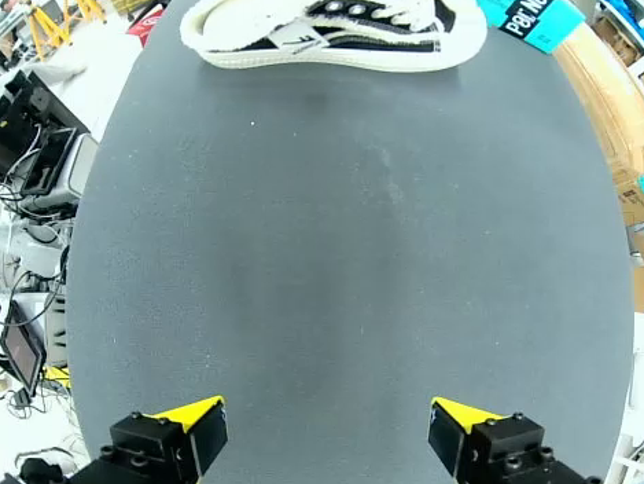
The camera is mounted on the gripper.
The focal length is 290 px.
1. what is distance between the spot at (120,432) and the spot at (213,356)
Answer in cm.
12.4 centimeters
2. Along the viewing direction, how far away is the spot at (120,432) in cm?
5.6 centimeters
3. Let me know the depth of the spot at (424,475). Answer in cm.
16.6 centimeters
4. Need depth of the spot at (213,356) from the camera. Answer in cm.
17.7 centimeters
